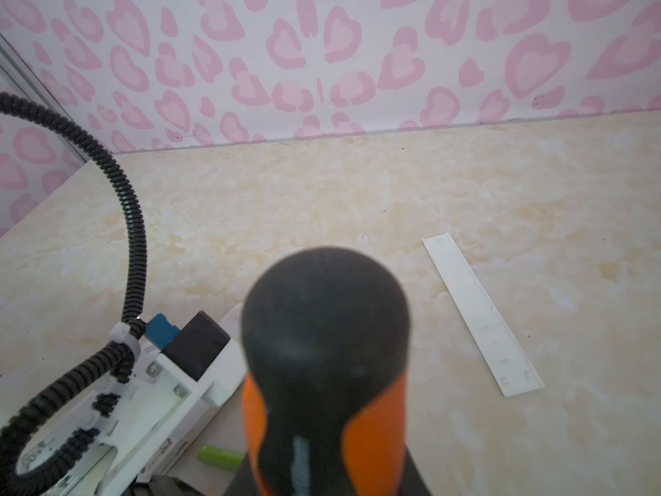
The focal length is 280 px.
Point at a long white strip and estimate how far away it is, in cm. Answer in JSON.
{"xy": [517, 377], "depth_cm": 20.7}
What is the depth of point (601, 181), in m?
0.305
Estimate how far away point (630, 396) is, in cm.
18.9
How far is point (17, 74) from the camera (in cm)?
54.1
